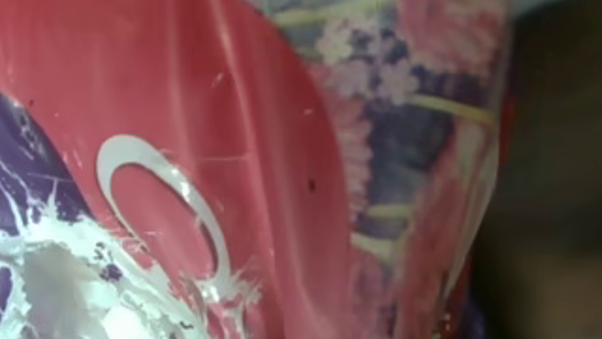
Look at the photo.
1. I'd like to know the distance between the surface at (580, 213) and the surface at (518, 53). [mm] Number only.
79
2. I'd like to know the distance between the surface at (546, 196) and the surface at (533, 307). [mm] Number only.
45
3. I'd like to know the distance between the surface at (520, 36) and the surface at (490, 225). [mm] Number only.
89
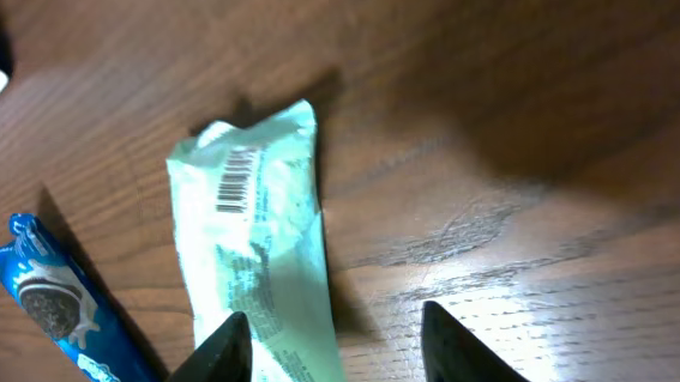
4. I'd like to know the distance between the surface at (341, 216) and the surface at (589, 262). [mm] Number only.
84
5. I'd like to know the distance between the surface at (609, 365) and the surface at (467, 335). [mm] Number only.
84
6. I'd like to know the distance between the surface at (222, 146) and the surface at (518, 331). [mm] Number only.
124
